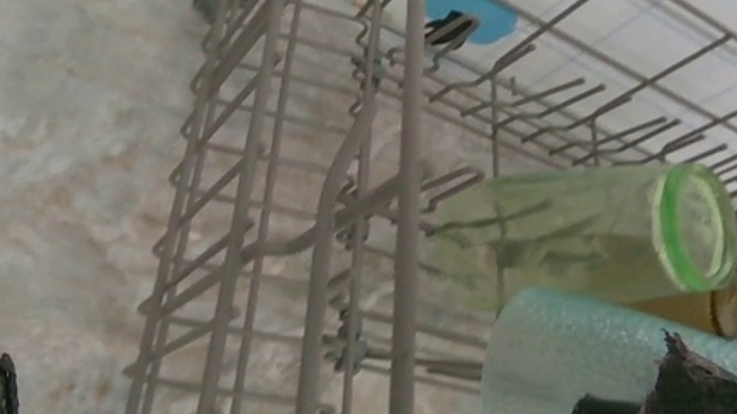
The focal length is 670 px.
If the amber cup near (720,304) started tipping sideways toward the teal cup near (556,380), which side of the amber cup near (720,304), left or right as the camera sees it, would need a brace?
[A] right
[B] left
[B]
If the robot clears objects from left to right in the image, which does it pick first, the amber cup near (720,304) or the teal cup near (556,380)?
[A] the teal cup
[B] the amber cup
[A]
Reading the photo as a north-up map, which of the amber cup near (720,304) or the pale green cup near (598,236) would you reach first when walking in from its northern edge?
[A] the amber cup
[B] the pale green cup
[B]
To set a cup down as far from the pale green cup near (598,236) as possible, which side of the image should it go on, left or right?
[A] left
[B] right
[A]
